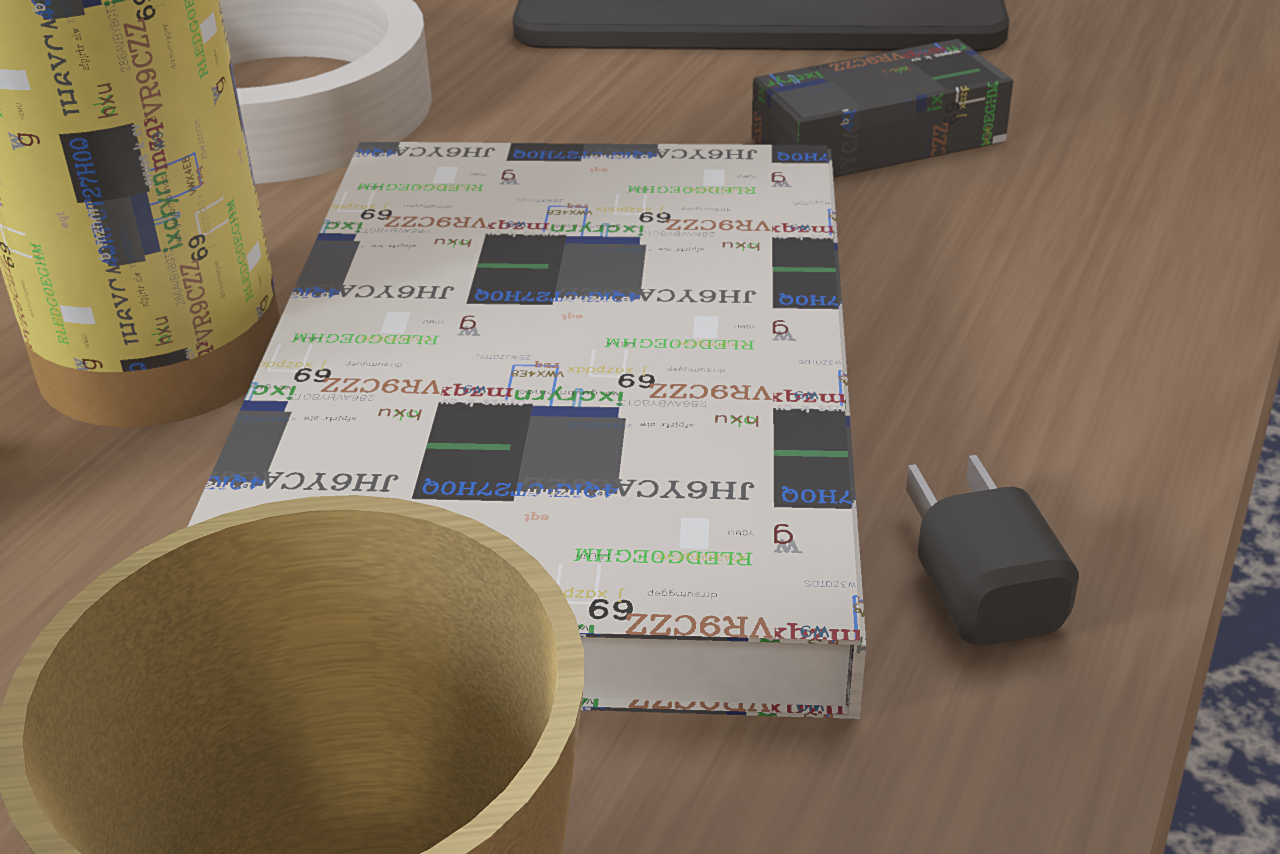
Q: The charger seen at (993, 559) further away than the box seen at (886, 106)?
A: no
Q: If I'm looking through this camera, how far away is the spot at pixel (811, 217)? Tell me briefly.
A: The spot at pixel (811, 217) lies at roughly 379 millimetres from the camera.
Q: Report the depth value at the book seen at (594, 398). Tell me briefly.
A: In this image, the depth of the book seen at (594, 398) is roughly 322 millimetres.
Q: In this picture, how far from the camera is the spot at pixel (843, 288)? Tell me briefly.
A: The depth of the spot at pixel (843, 288) is 389 millimetres.
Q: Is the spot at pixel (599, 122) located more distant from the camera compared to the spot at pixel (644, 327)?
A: yes
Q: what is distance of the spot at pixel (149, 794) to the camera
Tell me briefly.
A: From where the picture was taken, the spot at pixel (149, 794) is about 207 millimetres away.
